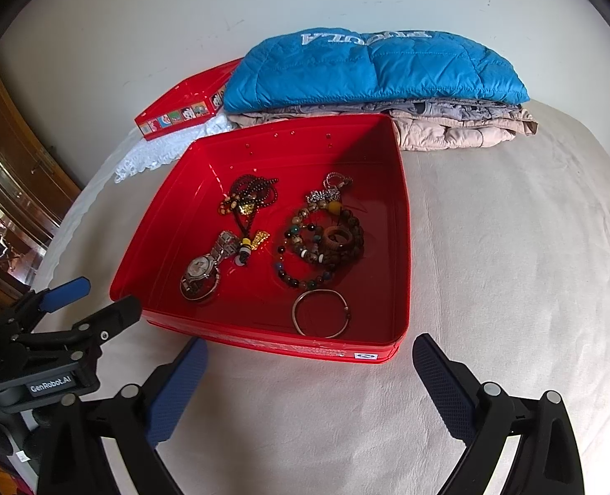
How far does the silver watch located at 202,270 lie from the point of view of this shot?

238 millimetres.

How far into the scene is the surface at 359,414, counting from the camera?

154 millimetres, roughly.

Is the smaller red tin located at 181,102 at a shallower depth than the blue quilted jacket located at 372,69?

No.

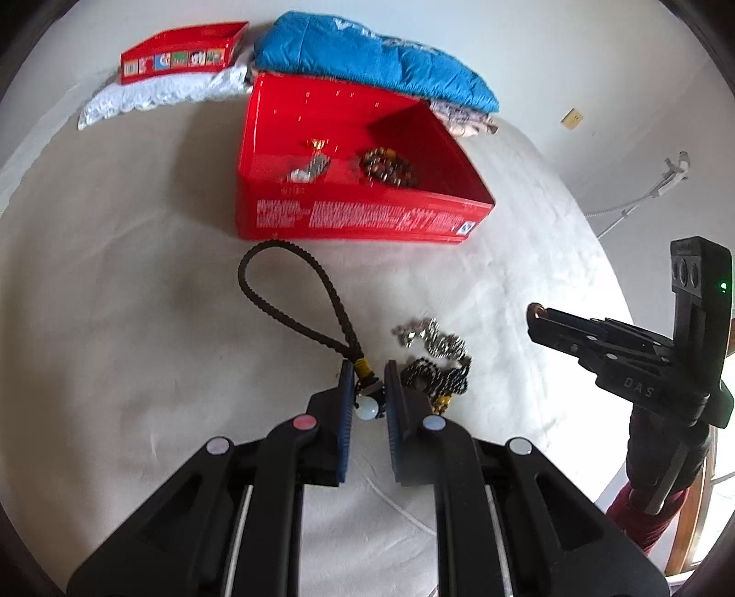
How far does the surface at 477,446 lie from the point of view of this shot?

70 millimetres.

How far into the scene is the red box located at 359,220, counting from the camera?

239 millimetres, roughly.

Is the folded blue quilt located at 367,60 at a shallower depth than the surface at 479,344?

No.

